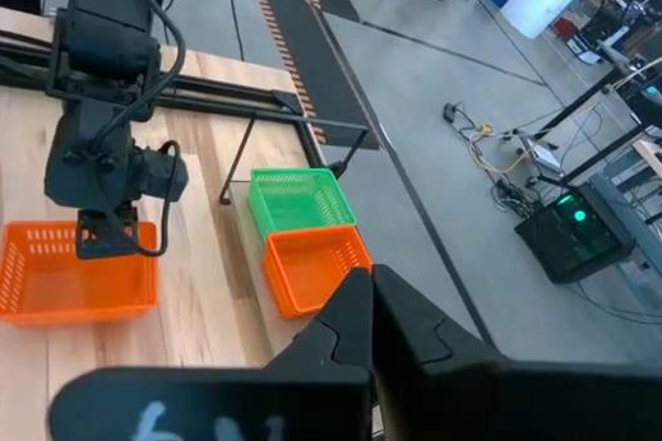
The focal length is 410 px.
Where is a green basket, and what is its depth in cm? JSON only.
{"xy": [296, 194], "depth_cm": 70.1}
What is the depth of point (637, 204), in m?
3.222
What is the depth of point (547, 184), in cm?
350.9
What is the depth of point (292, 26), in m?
3.072
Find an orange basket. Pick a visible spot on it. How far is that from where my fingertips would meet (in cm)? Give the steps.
Where the fingertips would meet: pixel (365, 282), depth ≈ 10.9 cm
Orange basket: pixel (58, 289), depth ≈ 48.3 cm
Forward = object depth - fingertip depth = 48.3 - 10.9 = 37.4 cm
Right of the fingertips ≈ -33.0 cm
Down from the fingertips ≈ 7.3 cm
Straight-line distance = √(forward² + right² + down²) = √(37.4² + (-33.0)² + 7.3²) = 50.4 cm
